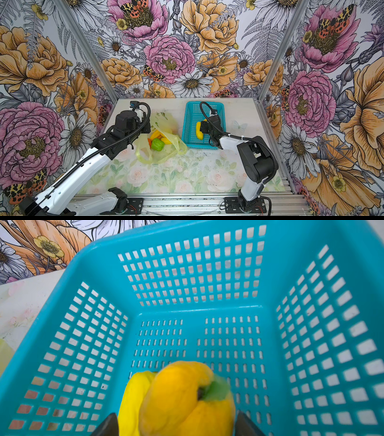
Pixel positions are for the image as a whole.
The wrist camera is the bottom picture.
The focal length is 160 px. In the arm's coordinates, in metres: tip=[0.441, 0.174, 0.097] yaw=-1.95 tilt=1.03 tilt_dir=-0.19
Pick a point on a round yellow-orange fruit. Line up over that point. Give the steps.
Round yellow-orange fruit: at (187, 408)
Where the gripper would land: (174, 421)
Offset right in the image ≈ 0.011 m
Offset up in the image ≈ 0.005 m
Image right, in the arm's axes = (cos(yaw), sin(yaw)) = (cos(-1.95), sin(-1.95)) = (-0.370, -0.929)
Image up, in the arm's axes = (-sin(yaw), cos(yaw)) = (0.929, -0.370)
Move = offset right × image right + offset up × image up = 0.011 × (-0.370, -0.929) + 0.005 × (0.929, -0.370) = (0.001, -0.012) m
Target = tip + move = (0.441, 0.174) + (0.001, -0.012) = (0.442, 0.162) m
Distance to move = √(0.001² + (-0.012)²) = 0.012 m
Lined up already (within 0.02 m)? 0.012 < 0.02, so yes
